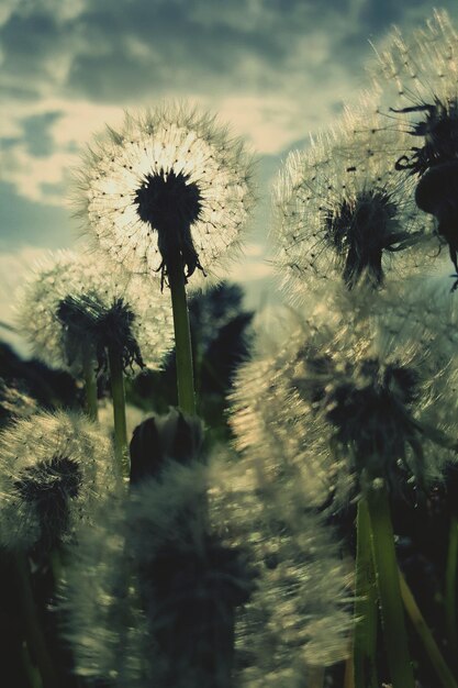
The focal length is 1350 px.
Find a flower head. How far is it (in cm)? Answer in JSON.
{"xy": [344, 209], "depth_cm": 31.8}
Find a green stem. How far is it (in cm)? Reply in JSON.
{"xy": [181, 339], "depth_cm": 31.0}
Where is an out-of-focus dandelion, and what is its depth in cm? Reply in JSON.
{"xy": [95, 326], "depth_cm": 38.9}
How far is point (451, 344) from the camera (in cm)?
27.5
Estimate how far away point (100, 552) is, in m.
0.25
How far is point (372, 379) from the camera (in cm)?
27.2
